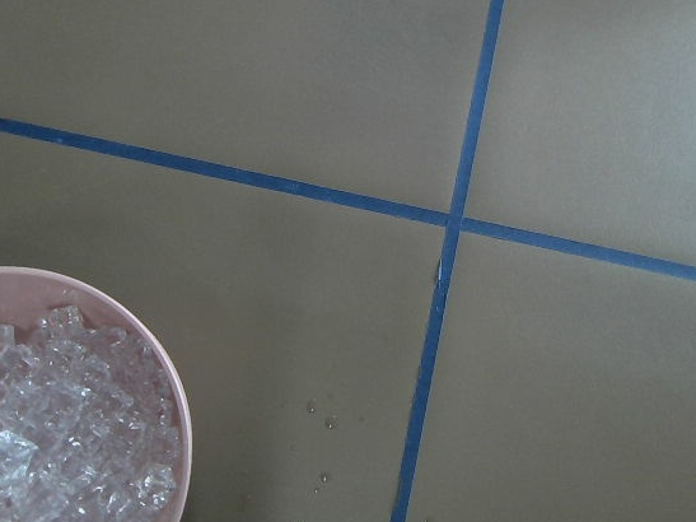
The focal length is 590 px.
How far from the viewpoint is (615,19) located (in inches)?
17.89

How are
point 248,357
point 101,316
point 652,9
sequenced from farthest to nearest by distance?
point 652,9 → point 248,357 → point 101,316

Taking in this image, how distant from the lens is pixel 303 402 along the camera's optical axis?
1.357 ft

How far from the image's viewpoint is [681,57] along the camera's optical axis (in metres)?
0.454

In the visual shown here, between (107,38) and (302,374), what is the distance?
0.934 ft

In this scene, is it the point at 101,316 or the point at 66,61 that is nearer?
the point at 101,316

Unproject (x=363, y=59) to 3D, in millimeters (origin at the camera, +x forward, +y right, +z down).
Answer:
(440, 12, -153)

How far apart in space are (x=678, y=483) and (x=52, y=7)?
574 mm

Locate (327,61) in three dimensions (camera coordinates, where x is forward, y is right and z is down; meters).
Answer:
(0.439, -0.015, -0.150)

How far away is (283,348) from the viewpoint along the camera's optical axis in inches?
16.40

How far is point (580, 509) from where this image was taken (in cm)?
41.6

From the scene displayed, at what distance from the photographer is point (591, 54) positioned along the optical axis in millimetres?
451

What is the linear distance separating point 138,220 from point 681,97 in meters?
0.424

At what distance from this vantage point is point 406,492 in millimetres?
411

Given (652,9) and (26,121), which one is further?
(652,9)

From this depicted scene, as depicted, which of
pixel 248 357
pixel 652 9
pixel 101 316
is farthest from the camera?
pixel 652 9

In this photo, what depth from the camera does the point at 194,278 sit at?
418 millimetres

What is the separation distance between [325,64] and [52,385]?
0.288m

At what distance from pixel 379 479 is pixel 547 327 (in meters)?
0.162

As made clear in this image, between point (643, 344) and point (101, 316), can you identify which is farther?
point (643, 344)

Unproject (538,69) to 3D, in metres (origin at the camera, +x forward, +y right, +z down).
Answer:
(0.447, 0.147, -0.148)

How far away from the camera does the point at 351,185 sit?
430 mm

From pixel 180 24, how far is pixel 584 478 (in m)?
0.443
